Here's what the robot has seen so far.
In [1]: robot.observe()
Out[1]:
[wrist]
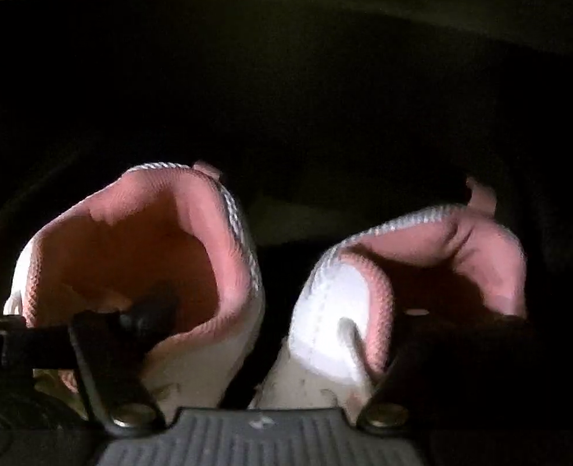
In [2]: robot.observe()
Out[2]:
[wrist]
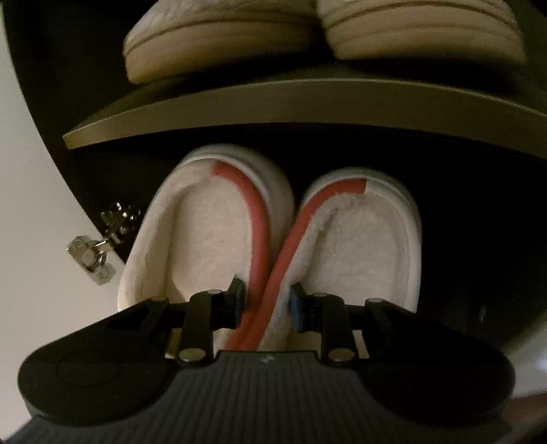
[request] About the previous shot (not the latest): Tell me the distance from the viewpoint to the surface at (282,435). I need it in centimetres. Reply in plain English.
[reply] The surface at (282,435) lies at roughly 5.7 centimetres from the camera.
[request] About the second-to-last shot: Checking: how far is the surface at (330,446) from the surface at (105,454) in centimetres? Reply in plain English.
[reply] The straight-line distance between the surface at (330,446) and the surface at (105,454) is 3.1 centimetres.
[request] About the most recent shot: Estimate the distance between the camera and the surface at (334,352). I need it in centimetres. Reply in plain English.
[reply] From where the picture was taken, the surface at (334,352) is about 6.0 centimetres away.
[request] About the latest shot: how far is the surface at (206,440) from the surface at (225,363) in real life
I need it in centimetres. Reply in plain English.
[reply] distance from the surface at (225,363) to the surface at (206,440) is roughly 2.3 centimetres
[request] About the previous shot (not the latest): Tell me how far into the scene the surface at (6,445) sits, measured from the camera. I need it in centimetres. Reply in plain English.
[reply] The estimated depth of the surface at (6,445) from the camera is 4.6 centimetres.
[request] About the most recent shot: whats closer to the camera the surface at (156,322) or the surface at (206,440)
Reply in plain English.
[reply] Between the surface at (156,322) and the surface at (206,440), the one closer to the camera is the surface at (206,440).
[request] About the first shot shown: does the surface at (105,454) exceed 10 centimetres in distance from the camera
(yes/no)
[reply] No.
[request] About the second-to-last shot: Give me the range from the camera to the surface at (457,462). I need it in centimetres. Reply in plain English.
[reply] Looking through the camera, the surface at (457,462) is about 4.9 centimetres away.
